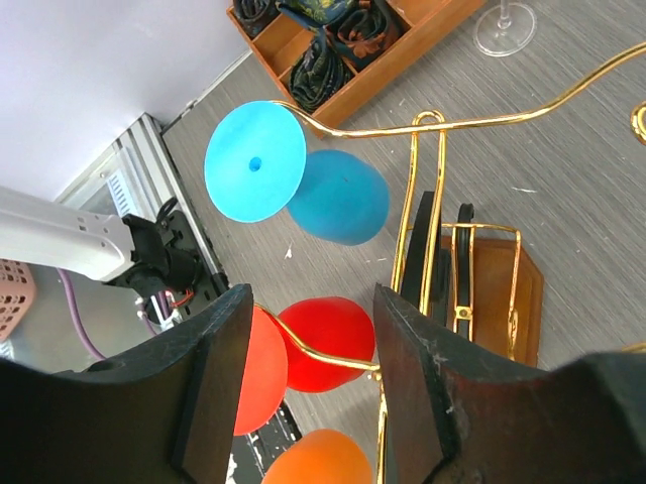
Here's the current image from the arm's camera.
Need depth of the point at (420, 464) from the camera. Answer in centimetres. 8.4
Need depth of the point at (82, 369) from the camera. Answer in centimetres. 65.3
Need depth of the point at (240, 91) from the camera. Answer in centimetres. 62.3
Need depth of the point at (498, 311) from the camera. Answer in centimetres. 40.6
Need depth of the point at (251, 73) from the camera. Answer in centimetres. 62.0
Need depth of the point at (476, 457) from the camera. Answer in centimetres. 6.0
